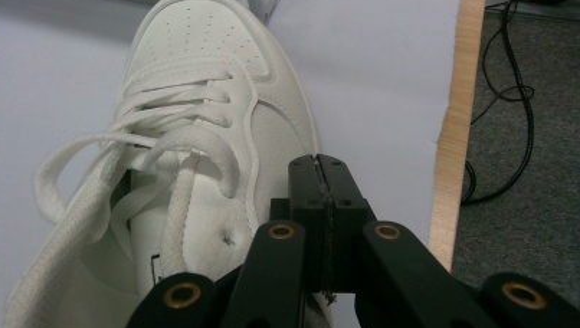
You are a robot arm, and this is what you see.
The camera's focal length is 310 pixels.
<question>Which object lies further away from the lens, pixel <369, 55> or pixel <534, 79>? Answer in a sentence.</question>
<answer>Pixel <534, 79>, it's more distant.</answer>
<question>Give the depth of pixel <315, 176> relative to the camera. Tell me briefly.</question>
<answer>Approximately 9.8 centimetres.</answer>
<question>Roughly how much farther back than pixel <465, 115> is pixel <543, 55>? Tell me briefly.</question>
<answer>80.6 centimetres.</answer>
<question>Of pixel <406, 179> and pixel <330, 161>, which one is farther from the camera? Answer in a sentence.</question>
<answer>Pixel <406, 179> is deeper.</answer>
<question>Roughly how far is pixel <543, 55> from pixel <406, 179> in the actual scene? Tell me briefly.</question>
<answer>Just about 116.2 centimetres.</answer>
